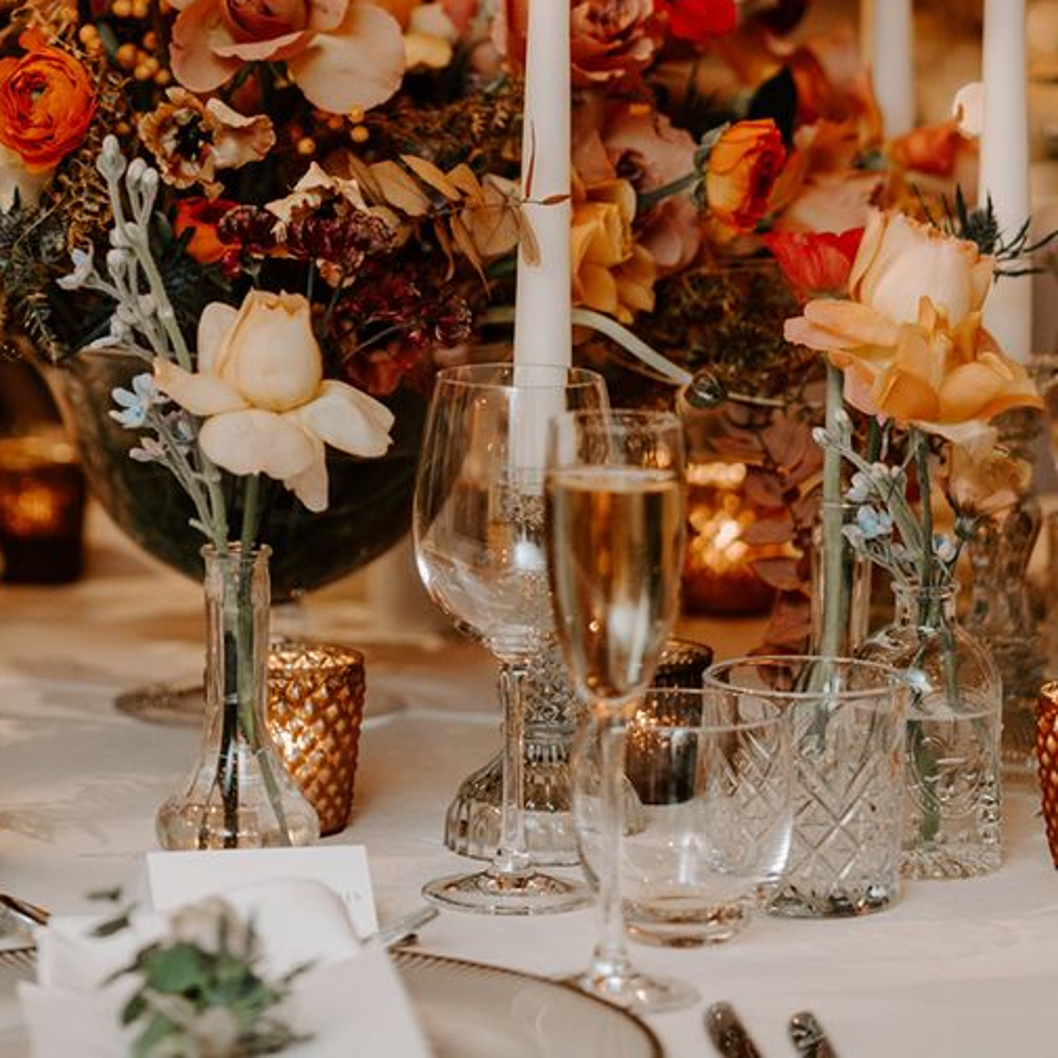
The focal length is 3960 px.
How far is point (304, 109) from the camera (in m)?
1.688
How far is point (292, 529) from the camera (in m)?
1.774
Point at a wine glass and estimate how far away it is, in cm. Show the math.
Position in the image: (616, 625)
Edge pixels: (612, 411), (621, 1006)
Span in pixels = √((621 − 612)² + (1006 − 411)²) = 595 px
True span ≈ 20.2 cm
Distance = focal length × true span ÷ span in pixels = 3960 × 20.2 ÷ 595 = 134.4 cm
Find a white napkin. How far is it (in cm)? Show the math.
Position in the image: (288, 943)
Edge pixels: (19, 989), (397, 977)
Span in pixels = √((397 − 19)² + (989 − 977)²) = 378 px
True span ≈ 12.0 cm
Distance = focal length × true span ÷ span in pixels = 3960 × 12.0 ÷ 378 = 125.7 cm
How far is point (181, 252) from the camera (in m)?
1.629
